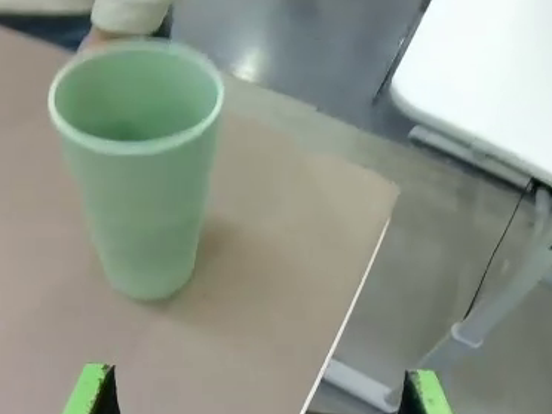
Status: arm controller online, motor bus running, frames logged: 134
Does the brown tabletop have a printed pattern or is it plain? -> Plain
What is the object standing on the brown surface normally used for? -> Holding drinks
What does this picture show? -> A light green cup stands on a brown tabletop, with a white folding table nearby and green-tipped gripper fingers at the bottom edge.
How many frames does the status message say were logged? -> 134 frames
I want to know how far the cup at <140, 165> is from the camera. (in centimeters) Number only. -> 23.6
